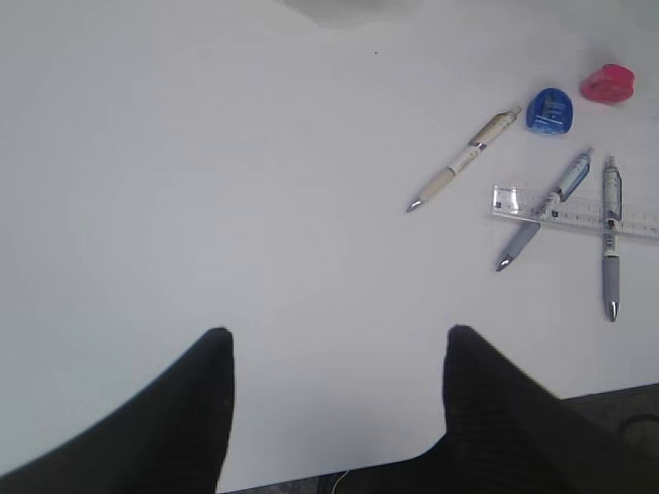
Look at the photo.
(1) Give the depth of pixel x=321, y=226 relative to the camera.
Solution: 43.8 centimetres
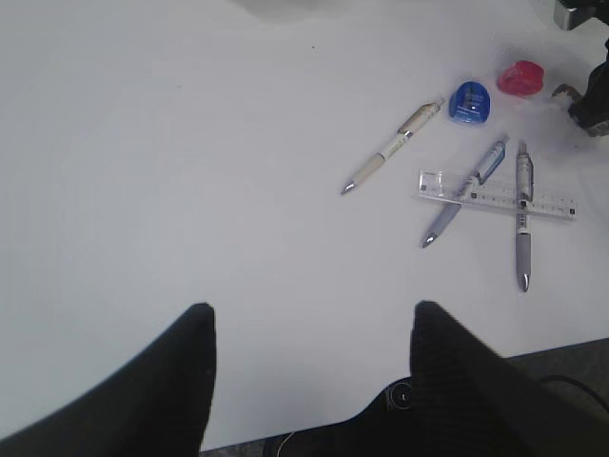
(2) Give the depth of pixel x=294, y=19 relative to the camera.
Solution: 48.9 centimetres
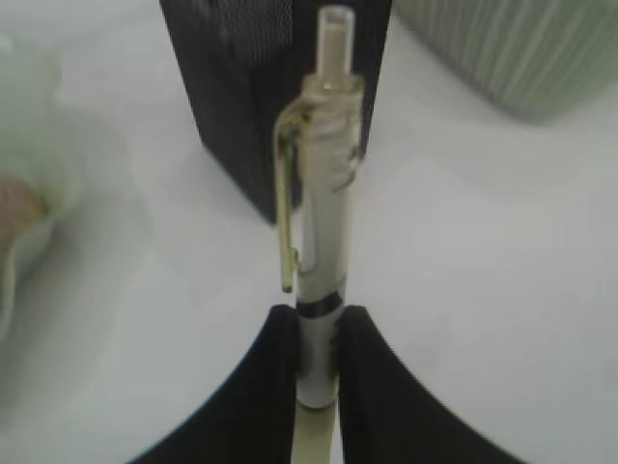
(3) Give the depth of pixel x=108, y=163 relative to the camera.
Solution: 30.2 centimetres
